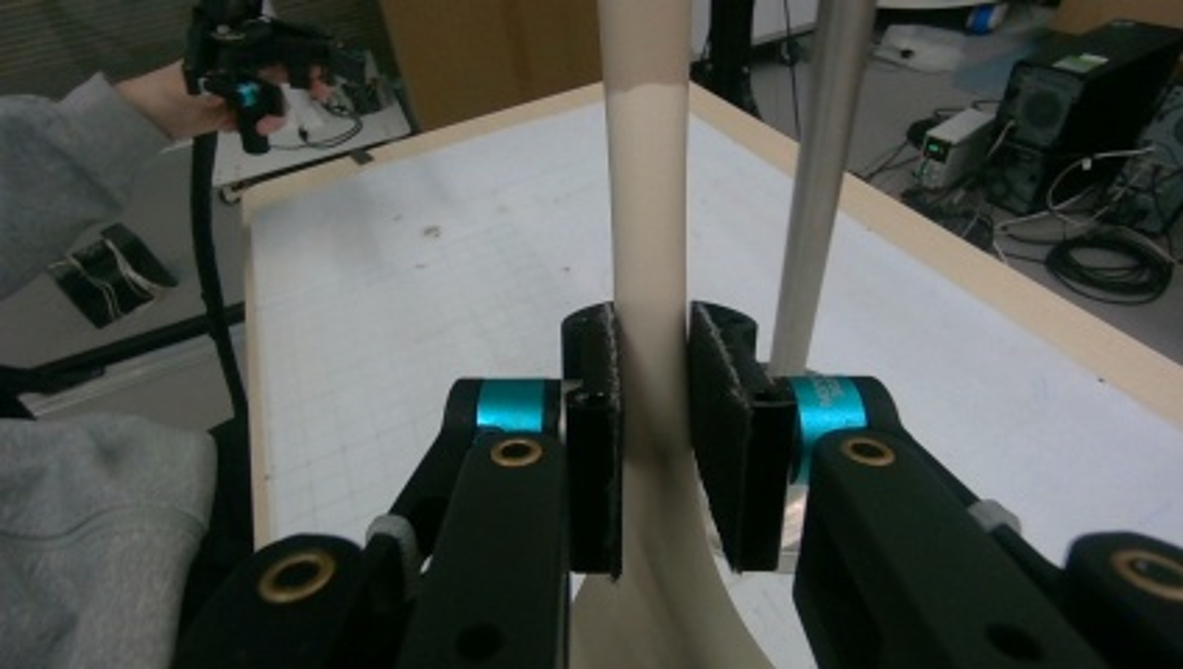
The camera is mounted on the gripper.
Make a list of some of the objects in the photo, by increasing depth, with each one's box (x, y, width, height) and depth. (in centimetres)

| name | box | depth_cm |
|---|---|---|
| grey metal pole | [770, 0, 106, 376] | 19.7 |
| black computer tower | [982, 20, 201, 195] | 132.9 |
| black coiled cable | [1043, 229, 132, 78] | 137.8 |
| white power supply box | [918, 109, 75, 81] | 155.7 |
| cardboard box | [379, 0, 221, 131] | 196.1 |

